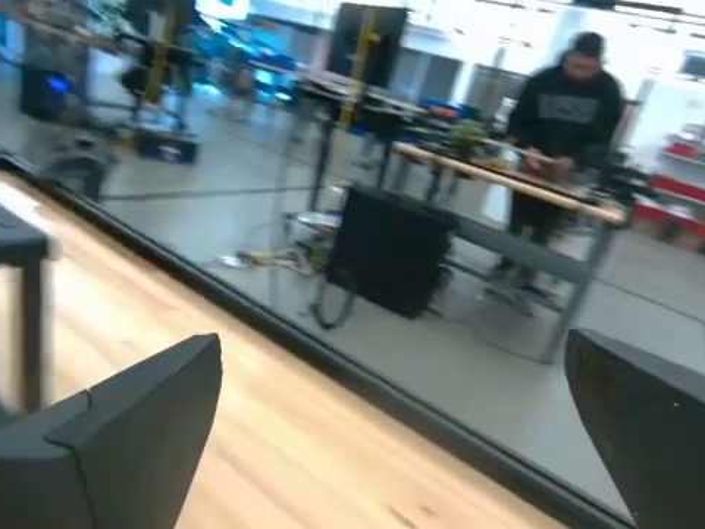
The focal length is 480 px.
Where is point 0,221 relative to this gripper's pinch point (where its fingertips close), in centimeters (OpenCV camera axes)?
(-18.1, -4.0, 11.9)

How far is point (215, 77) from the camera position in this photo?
5.153 metres

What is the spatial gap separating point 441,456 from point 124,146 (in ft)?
15.375

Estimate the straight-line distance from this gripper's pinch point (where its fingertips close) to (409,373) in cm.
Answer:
207.8

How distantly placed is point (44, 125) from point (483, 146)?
13.270 feet

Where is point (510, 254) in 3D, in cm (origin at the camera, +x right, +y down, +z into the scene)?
(83.2, -5.0, 250.1)

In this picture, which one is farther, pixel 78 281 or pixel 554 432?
pixel 554 432

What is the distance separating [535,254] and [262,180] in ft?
9.729

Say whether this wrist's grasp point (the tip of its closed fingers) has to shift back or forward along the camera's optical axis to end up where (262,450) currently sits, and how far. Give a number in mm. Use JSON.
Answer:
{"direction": "forward", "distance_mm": 213}

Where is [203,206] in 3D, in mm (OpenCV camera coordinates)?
(-1086, -423, 3467)

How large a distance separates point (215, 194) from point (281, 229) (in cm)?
75.6

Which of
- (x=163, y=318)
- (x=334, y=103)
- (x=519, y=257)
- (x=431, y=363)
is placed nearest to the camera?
(x=163, y=318)

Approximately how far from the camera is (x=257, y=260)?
2.805m

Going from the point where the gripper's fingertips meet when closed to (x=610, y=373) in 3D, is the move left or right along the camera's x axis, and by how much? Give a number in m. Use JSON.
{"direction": "right", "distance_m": 0.038}

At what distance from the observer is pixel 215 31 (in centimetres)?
507.2

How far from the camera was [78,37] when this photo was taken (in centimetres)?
457.9

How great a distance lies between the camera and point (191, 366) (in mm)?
89

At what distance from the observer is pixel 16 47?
4.689m

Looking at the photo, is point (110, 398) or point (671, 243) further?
point (671, 243)

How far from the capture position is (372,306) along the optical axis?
2658mm

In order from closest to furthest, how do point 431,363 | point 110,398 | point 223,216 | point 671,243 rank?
point 110,398, point 431,363, point 223,216, point 671,243

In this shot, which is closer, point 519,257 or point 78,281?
point 78,281

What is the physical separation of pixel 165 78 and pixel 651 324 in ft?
15.719

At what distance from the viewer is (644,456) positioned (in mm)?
81

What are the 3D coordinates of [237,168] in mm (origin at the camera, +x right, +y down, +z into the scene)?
(-1171, -978, 4837)

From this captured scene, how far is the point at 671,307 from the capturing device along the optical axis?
3.671 metres

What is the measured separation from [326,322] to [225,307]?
73.79 inches
